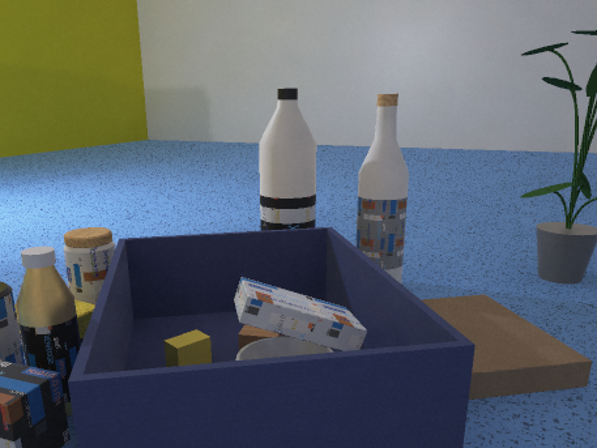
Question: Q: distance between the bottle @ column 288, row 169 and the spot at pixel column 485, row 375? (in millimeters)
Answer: Around 407mm.

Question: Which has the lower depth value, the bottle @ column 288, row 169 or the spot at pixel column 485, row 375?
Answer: The spot at pixel column 485, row 375.

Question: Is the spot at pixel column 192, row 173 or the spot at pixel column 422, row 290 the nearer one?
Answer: The spot at pixel column 422, row 290.

